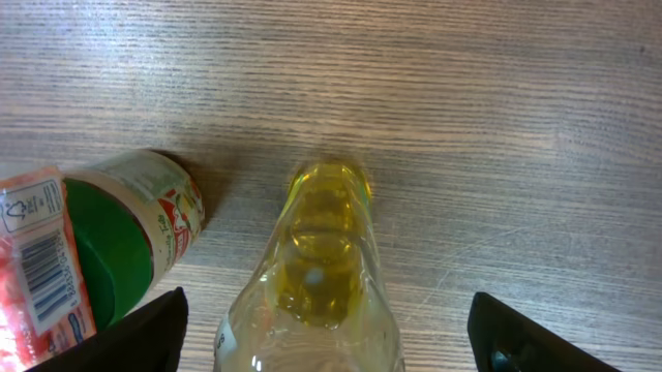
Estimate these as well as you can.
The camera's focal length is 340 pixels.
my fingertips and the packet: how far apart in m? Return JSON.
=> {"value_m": 0.085}
